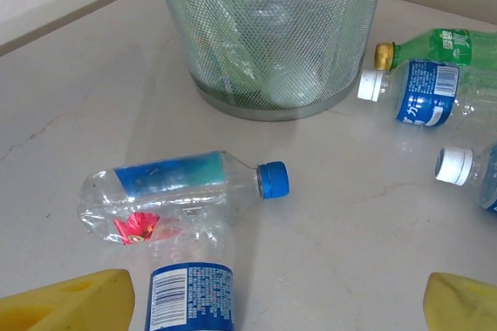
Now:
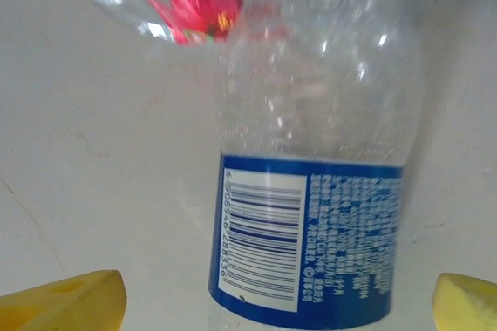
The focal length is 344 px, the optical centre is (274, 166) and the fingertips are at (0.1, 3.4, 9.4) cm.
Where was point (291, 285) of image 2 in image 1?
[183, 312]
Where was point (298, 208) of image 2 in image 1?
[184, 280]
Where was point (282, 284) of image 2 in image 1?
[178, 313]
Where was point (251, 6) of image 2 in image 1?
[163, 219]
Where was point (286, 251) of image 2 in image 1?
[180, 298]
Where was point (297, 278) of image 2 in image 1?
[185, 308]
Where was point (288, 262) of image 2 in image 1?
[181, 303]
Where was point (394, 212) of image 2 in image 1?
[225, 284]
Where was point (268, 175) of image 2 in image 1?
[171, 271]
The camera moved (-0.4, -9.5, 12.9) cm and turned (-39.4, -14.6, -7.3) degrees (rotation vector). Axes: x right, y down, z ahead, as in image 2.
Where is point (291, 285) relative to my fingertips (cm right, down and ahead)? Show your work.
Same point in image 1: (183, 312)
Lens distortion: small
Without the rotation = (183, 312) rotated by (39.4, 14.6, 7.3) degrees = (276, 57)
Shift in y = 57 - 285 = -228 px
Pixels from centre = 57 - 166 = -109 px
Depth = (focal length * move down - pixels from centre * move ahead) / shift = (344 * (-9.5) - (-109) * 12.9) / (-228) = (-3268 - (-1406.1)) / (-228) = -1861.9 / (-228) = 8.2 cm
Right of the camera = (x - centre x) * depth / focal length = (291 - 274) * 8.2 / 344 = 0.4 cm
Down from the camera = (y - centre y) * depth / focal length = (285 - 166) * 8.2 / 344 = 2.8 cm
Offset = (right, down, depth) - fingertips = (0.4, 2.8, 8.2) - (0.1, 3.4, 9.4) = (0.3, -0.6, -1.2) cm
Between the fingers? maybe
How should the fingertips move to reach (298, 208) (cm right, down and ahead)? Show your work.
Same point in image 1: (184, 280)
Lens distortion: small
Without the rotation = (184, 280) rotated by (39.4, 14.6, 7.3) degrees = (278, 26)
Shift in y = 26 - 208 = -182 px
Pixels from centre = 26 - 166 = -140 px
Depth = (focal length * move down - pixels from centre * move ahead) / shift = (344 * (-9.5) - (-140) * 12.9) / (-182) = (-3268 - (-1806)) / (-182) = -1462 / (-182) = 8.0 cm
Right of the camera = (x - centre x) * depth / focal length = (298 - 274) * 8.0 / 344 = 0.6 cm
Down from the camera = (y - centre y) * depth / focal length = (208 - 166) * 8.0 / 344 = 1.0 cm
Offset = (right, down, depth) - fingertips = (0.6, 1.0, 8.0) - (0.1, 3.4, 9.4) = (0.5, -2.4, -1.4) cm
Between the fingers? no
